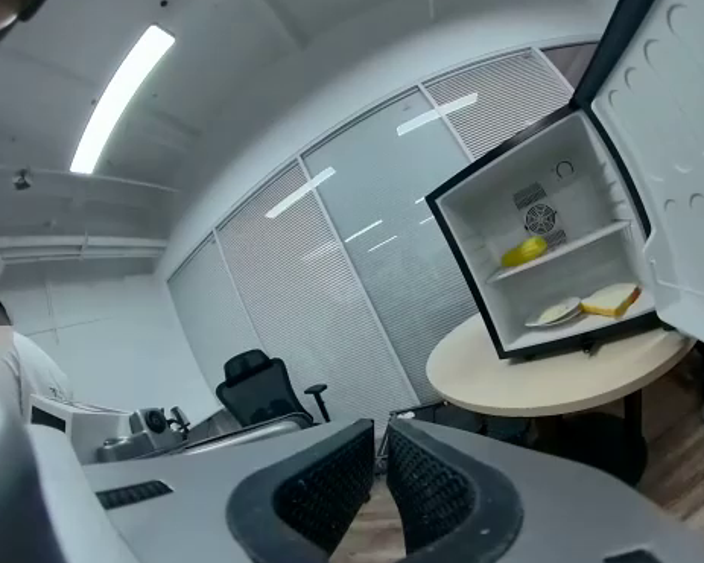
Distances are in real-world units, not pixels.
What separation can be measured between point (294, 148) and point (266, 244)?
84.0cm

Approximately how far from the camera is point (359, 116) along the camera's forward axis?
1.63 meters

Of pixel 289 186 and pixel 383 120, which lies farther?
pixel 289 186

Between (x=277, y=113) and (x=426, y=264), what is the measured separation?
1.90 metres

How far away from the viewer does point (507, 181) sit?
0.53 meters

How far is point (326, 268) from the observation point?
5.761 ft

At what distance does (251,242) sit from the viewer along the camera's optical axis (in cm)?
200.4

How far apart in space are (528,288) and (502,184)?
30.9 centimetres

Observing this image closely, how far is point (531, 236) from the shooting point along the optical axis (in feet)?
1.76

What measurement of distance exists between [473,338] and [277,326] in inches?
63.40

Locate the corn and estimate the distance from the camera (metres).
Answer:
(525, 253), 0.466 metres

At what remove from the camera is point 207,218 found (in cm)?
220.0

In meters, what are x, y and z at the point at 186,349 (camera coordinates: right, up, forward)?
(-1.980, -0.745, 2.378)

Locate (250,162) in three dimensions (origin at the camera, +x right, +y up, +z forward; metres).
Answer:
(-0.954, 1.116, 1.993)

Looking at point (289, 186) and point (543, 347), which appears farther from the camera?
point (289, 186)

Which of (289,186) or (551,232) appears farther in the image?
(289,186)

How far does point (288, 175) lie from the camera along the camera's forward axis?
1859 millimetres

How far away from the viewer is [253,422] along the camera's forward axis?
4.382ft
